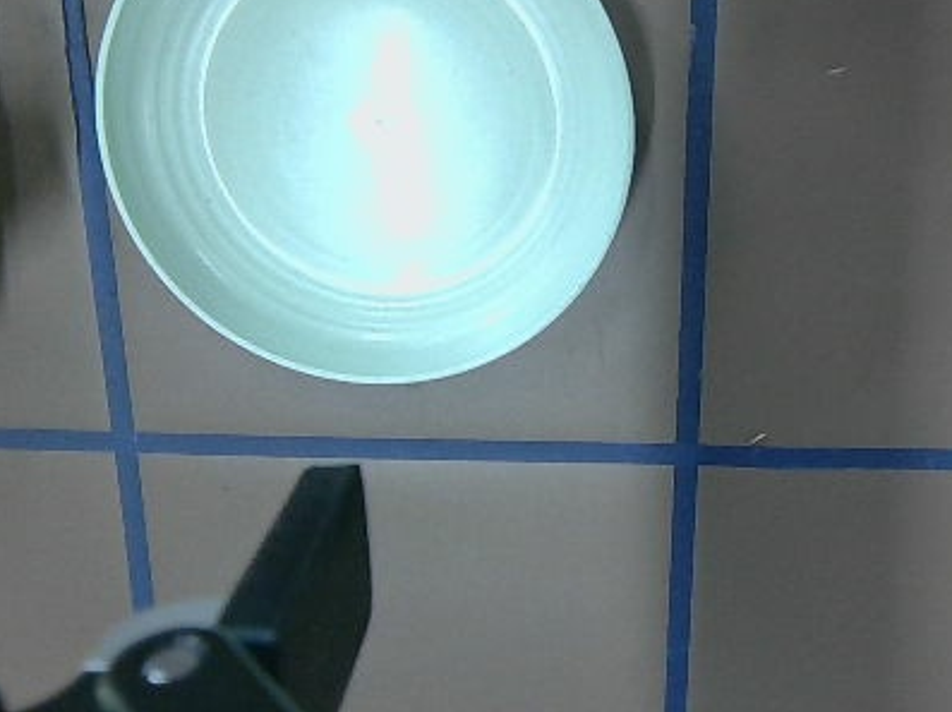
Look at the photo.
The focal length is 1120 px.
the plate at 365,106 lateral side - Left.
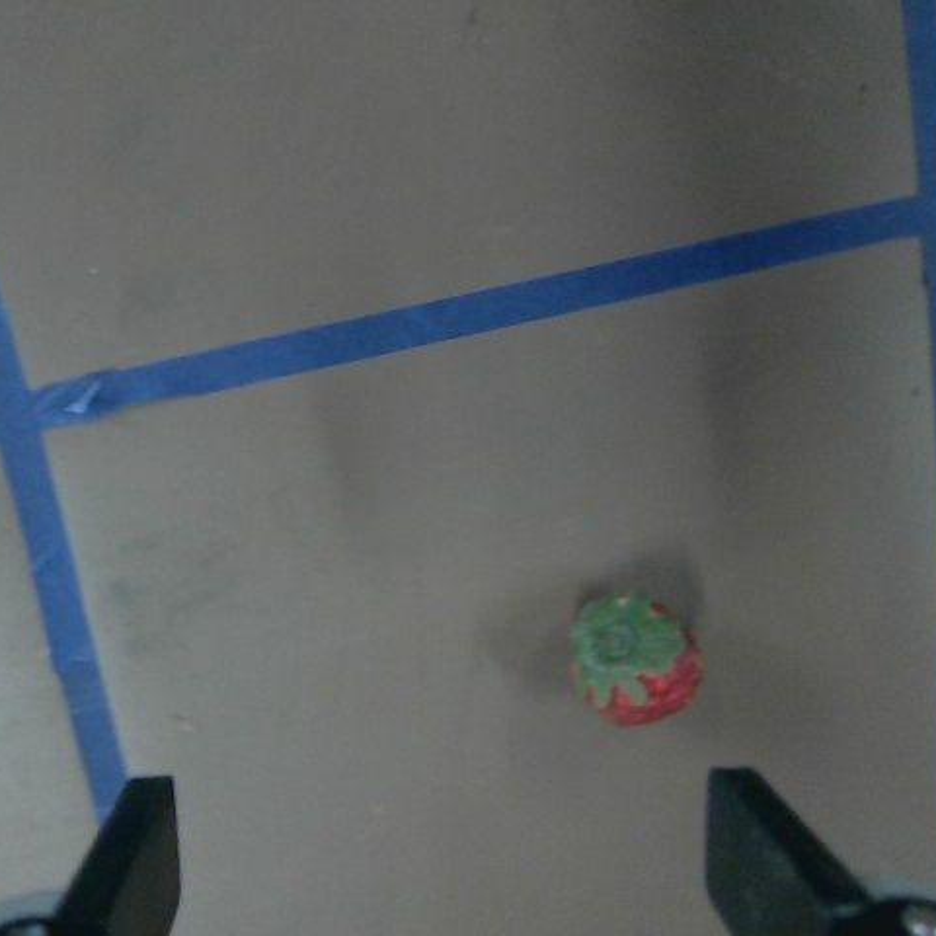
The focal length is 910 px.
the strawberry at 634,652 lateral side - Right.
